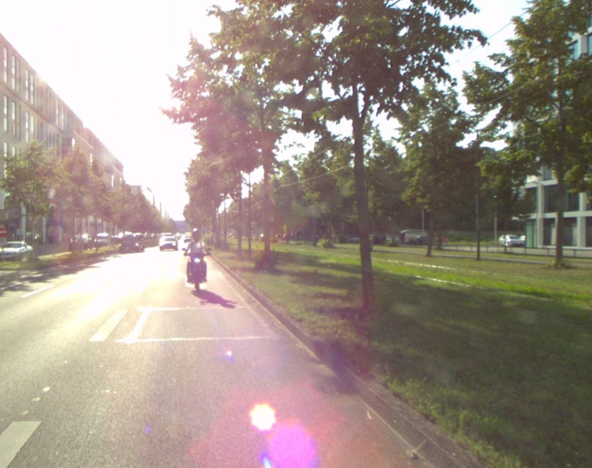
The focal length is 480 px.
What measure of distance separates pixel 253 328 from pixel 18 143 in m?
59.7

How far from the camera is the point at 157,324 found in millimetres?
8654

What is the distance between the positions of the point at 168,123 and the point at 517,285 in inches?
502

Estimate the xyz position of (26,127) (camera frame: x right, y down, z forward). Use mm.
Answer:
(-36162, -14375, 57799)

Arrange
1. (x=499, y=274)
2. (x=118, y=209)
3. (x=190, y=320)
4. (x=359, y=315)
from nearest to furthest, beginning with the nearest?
(x=359, y=315)
(x=190, y=320)
(x=499, y=274)
(x=118, y=209)

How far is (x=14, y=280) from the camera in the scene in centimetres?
1741

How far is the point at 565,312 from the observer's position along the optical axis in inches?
416

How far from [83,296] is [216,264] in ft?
41.5

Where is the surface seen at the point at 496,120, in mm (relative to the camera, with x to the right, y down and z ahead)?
(7283, -4357, 20829)

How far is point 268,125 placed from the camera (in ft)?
58.9

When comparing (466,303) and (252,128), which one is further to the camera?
(252,128)

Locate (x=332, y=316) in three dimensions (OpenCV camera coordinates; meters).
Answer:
(0.50, 1.42, 8.61)

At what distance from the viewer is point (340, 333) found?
732cm

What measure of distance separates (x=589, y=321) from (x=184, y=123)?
42.1 feet

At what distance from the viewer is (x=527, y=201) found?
42.8 m

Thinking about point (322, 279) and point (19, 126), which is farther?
point (19, 126)

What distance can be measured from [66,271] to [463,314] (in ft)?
59.7

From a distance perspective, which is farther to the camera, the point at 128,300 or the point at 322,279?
the point at 322,279

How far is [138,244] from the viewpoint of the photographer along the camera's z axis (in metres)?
44.2

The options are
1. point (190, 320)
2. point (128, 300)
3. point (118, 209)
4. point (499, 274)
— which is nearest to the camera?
point (190, 320)

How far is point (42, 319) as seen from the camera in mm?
8949

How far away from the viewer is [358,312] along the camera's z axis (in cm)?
878

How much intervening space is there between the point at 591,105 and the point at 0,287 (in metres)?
20.7
